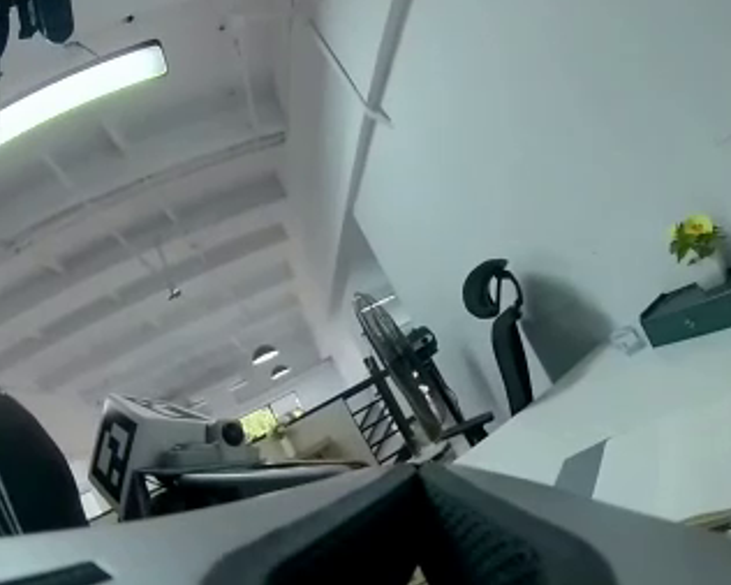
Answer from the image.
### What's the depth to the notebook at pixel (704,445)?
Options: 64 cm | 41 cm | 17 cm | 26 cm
26 cm

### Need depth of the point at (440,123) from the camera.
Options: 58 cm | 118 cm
118 cm

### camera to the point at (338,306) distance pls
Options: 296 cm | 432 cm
432 cm

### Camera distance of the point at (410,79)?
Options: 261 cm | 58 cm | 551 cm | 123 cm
123 cm

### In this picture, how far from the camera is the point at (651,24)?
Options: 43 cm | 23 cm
43 cm

